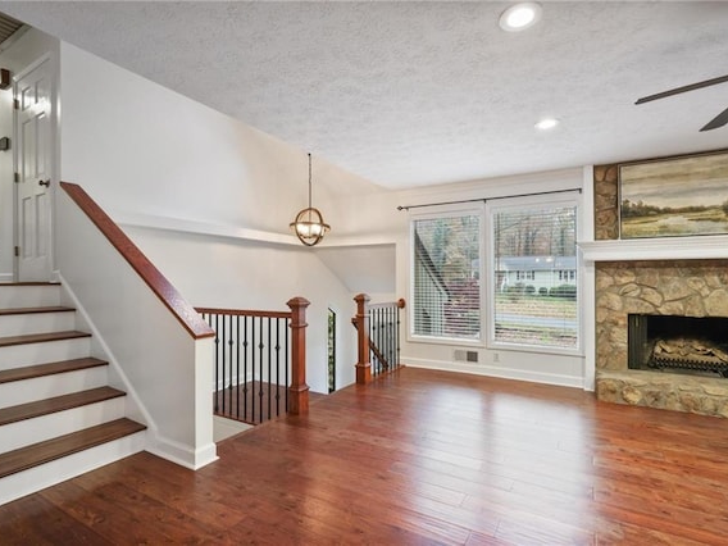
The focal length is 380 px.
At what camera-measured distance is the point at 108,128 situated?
3.89 m

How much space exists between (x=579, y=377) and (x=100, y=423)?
182 inches

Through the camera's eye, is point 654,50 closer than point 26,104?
Yes

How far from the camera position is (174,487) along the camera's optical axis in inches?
88.0

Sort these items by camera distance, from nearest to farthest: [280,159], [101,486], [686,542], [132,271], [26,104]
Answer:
[686,542] < [101,486] < [132,271] < [26,104] < [280,159]

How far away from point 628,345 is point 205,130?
18.8ft

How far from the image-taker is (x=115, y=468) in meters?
2.44

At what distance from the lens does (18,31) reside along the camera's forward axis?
379 centimetres

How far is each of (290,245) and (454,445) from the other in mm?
4405

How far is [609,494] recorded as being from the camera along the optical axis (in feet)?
7.11

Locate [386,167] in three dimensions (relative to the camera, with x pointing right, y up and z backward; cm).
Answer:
(26, 119, -424)

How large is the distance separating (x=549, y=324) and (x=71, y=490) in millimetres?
4560

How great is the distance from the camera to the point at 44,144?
360 cm

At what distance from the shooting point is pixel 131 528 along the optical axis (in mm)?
1870

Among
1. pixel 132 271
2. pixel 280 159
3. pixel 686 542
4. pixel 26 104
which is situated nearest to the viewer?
pixel 686 542

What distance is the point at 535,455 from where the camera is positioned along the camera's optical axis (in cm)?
266

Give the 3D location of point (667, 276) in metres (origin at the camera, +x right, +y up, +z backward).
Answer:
(3.20, -0.03, -3.91)

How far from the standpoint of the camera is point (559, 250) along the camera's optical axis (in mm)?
4431

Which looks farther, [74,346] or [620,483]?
[74,346]

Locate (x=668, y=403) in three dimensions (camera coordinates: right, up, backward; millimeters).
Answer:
(2911, -1241, -3544)

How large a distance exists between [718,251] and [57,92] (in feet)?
20.7

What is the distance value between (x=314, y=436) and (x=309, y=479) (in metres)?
0.65

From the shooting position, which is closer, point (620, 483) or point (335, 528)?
point (335, 528)
